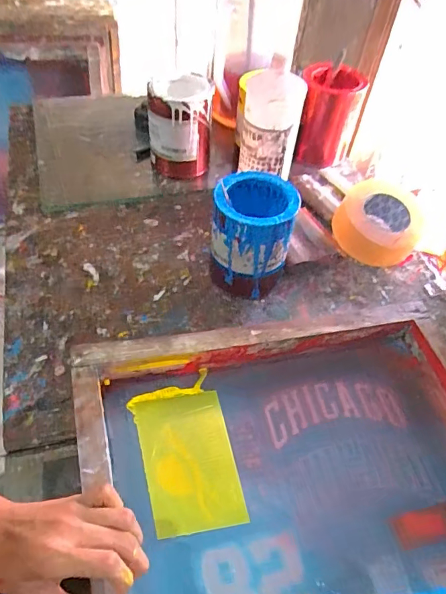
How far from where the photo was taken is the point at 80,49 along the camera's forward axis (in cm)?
129.6

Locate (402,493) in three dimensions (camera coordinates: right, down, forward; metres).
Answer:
(0.191, 0.210, 0.460)

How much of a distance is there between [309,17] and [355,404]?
909mm

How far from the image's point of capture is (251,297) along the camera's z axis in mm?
653

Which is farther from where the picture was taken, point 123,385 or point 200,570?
point 123,385

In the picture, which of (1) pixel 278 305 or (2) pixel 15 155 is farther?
(2) pixel 15 155

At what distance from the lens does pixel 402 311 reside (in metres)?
0.58

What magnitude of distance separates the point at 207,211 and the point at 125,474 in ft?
1.50

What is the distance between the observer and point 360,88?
30.28 inches

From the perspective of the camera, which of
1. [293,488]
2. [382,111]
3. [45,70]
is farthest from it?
[45,70]

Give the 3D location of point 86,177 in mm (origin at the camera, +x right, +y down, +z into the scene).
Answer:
(-251, -216, 829)

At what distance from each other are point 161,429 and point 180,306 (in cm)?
20.5

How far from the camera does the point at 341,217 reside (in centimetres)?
72.7

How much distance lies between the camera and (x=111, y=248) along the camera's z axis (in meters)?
0.69

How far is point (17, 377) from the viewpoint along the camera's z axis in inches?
20.77

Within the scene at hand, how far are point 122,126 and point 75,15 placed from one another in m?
0.75

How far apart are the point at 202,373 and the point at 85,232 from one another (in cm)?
33.7

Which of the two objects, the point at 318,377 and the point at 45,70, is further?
the point at 45,70

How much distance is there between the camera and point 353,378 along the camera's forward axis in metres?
0.55

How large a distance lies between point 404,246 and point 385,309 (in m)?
0.14

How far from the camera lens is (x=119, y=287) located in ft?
2.10

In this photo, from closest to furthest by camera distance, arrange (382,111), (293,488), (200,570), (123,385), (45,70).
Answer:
1. (200,570)
2. (293,488)
3. (123,385)
4. (382,111)
5. (45,70)

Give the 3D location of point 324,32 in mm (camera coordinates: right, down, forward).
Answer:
(222, -579, 1057)
